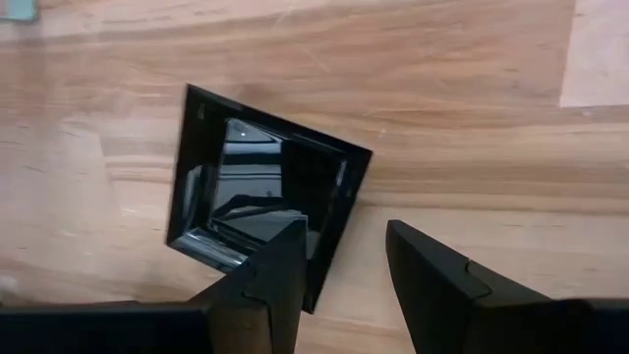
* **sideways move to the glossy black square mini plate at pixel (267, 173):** left 0.030 meters
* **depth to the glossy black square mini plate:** 0.118 meters
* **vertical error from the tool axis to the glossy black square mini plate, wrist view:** up 0.015 meters
